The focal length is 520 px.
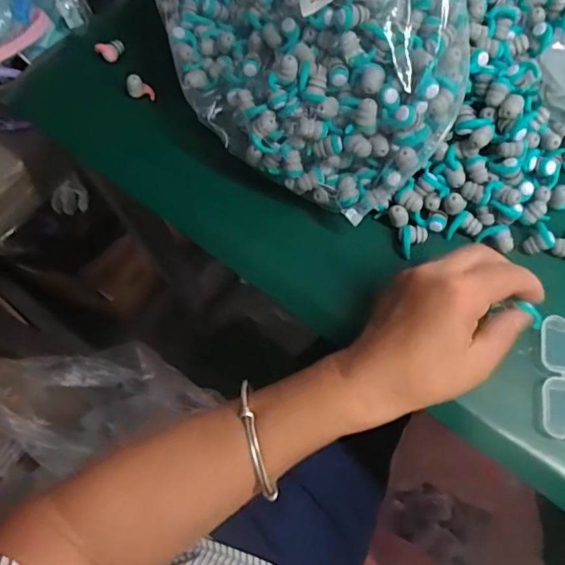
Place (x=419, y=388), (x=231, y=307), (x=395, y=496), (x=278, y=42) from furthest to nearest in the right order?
1. (x=231, y=307)
2. (x=395, y=496)
3. (x=278, y=42)
4. (x=419, y=388)

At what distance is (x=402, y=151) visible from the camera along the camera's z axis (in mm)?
328

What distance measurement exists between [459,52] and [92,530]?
0.34 m

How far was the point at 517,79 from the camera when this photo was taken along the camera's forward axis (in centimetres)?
33.8

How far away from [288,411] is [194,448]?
56 millimetres

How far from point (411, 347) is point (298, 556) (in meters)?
0.25

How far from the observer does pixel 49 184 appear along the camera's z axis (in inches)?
21.68

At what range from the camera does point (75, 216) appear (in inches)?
32.33

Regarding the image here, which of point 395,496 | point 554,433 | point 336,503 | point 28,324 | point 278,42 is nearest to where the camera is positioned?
point 554,433

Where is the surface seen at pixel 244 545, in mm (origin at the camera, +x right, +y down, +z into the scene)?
(-29, 202, 410)

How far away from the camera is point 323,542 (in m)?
0.45

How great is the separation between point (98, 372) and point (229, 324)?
423mm

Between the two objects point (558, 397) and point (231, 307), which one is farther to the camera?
point (231, 307)

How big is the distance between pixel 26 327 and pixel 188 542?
2.439ft

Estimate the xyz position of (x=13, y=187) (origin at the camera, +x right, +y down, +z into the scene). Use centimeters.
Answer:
(-26.2, -9.3, 51.2)

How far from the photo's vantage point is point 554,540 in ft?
2.90

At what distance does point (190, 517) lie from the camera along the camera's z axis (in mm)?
294

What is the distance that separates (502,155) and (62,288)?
76.2 cm

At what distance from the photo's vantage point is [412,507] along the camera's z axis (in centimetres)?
81.4

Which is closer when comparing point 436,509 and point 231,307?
point 436,509

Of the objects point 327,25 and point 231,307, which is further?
point 231,307

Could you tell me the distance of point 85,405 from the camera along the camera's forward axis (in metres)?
0.99

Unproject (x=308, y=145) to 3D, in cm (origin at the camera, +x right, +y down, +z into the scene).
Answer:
(1.7, -9.1, 34.3)
